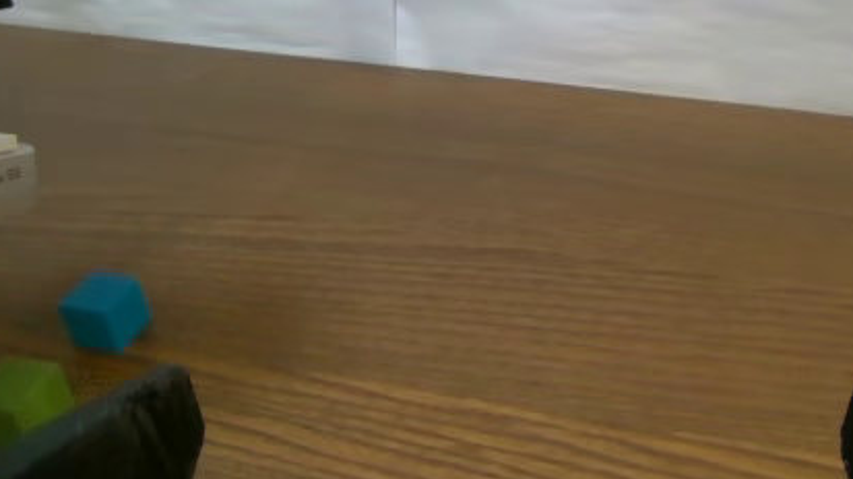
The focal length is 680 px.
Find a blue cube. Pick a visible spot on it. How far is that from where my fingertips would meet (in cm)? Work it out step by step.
Where the fingertips would meet: at (519, 404), depth ≈ 9.9 cm
Blue cube: at (104, 306), depth ≈ 32.2 cm
Ahead = object depth - fingertip depth = 32.2 - 9.9 = 22.3 cm
Right of the fingertips ≈ -19.8 cm
Down from the fingertips ≈ 2.2 cm
Total distance = √(ahead² + right² + down²) = √(22.3² + (-19.8)² + 2.2²) = 29.9 cm
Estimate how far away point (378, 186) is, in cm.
47.5
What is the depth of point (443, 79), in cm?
63.8
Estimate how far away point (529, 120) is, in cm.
57.1
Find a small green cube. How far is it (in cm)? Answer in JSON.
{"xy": [17, 395], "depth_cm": 27.1}
